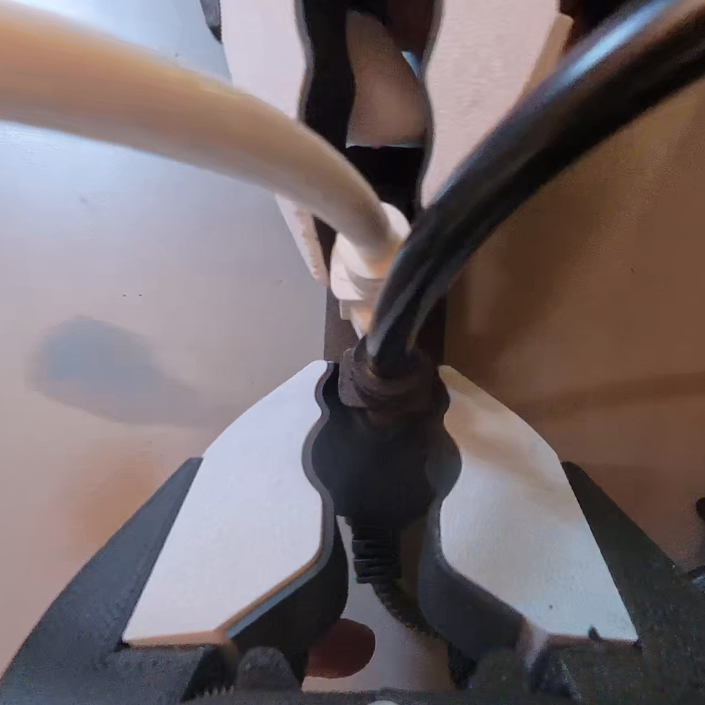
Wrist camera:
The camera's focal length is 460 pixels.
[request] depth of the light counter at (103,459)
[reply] about 6.5 inches
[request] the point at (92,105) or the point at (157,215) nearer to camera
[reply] the point at (92,105)
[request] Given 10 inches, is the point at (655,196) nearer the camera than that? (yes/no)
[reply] yes
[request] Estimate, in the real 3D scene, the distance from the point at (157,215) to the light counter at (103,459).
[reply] about 3.5 inches
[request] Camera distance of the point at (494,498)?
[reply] about 3.2 inches
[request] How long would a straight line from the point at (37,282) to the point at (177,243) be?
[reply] about 2.0 inches
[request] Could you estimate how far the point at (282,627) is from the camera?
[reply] about 2.5 inches
